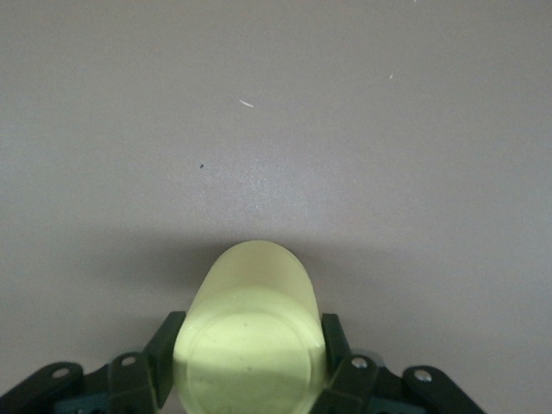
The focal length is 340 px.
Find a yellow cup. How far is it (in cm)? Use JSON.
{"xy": [250, 349], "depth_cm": 11.8}
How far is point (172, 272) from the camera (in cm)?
19.9
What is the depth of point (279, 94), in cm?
20.7
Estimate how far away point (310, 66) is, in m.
0.208
